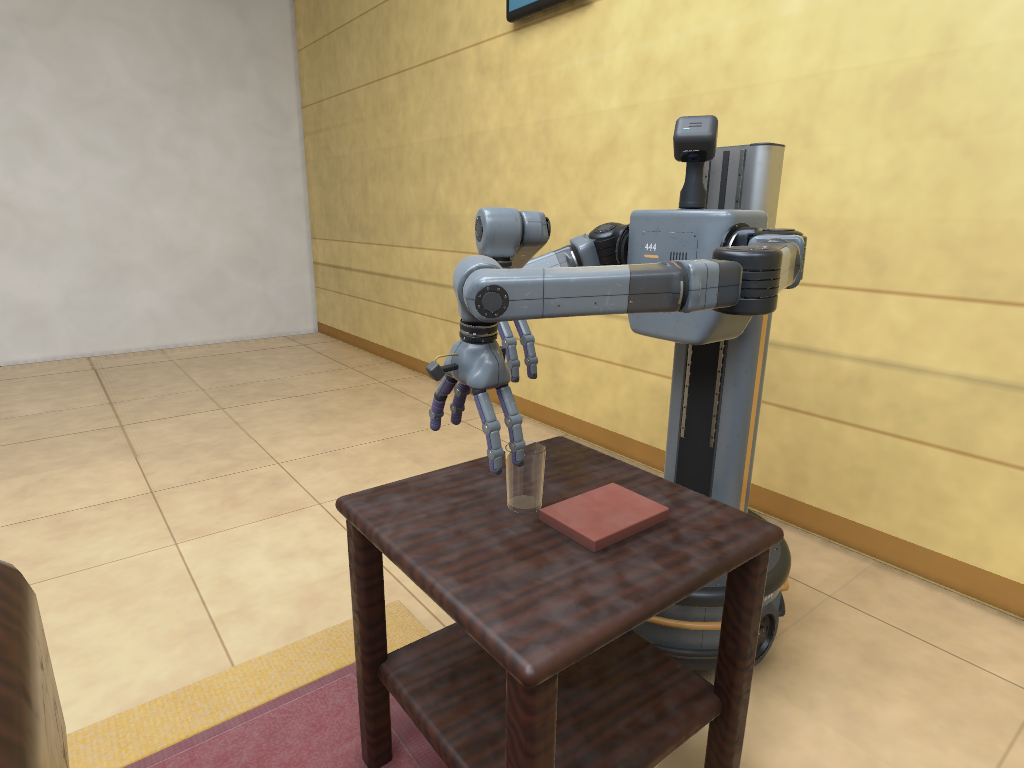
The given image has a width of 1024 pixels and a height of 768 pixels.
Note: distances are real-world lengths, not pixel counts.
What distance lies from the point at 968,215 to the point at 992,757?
52.73 inches

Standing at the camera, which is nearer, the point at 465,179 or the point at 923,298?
the point at 923,298

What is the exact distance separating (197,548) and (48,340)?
3.57 meters

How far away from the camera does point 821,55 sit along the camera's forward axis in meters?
1.91

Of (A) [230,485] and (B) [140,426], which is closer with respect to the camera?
(A) [230,485]

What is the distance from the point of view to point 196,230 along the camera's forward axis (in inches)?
195.96

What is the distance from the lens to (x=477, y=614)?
2.547 ft

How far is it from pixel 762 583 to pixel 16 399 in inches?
168.98

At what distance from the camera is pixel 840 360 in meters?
2.01

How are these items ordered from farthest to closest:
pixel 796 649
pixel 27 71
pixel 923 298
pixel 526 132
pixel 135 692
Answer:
pixel 27 71
pixel 526 132
pixel 923 298
pixel 796 649
pixel 135 692

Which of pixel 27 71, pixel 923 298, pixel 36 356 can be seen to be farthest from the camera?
pixel 36 356

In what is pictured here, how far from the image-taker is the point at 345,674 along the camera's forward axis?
4.845ft

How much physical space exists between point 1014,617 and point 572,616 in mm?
1712

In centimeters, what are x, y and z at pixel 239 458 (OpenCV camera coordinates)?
(-125.9, 34.4, 280.1)

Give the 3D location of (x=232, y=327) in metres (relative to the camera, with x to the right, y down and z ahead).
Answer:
(-2.448, -0.495, 5.311)

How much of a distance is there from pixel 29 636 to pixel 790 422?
2220mm

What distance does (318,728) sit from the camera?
131.3 cm

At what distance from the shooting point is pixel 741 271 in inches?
36.14

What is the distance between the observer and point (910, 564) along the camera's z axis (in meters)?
1.94

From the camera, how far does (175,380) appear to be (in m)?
4.09

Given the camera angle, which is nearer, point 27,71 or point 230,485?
point 230,485

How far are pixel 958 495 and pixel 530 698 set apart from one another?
1698 millimetres

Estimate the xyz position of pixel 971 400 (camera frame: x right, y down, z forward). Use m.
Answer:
(1.317, 0.047, 1.738)
